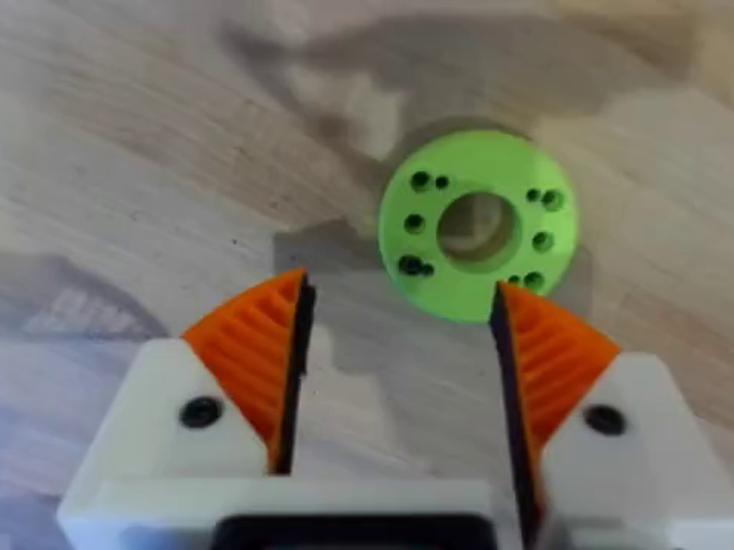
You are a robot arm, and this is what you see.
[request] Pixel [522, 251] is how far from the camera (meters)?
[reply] roughly 0.246 m
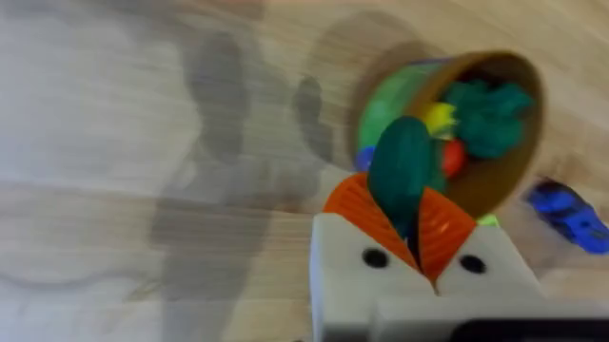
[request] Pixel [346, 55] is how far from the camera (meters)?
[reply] roughly 0.301 m
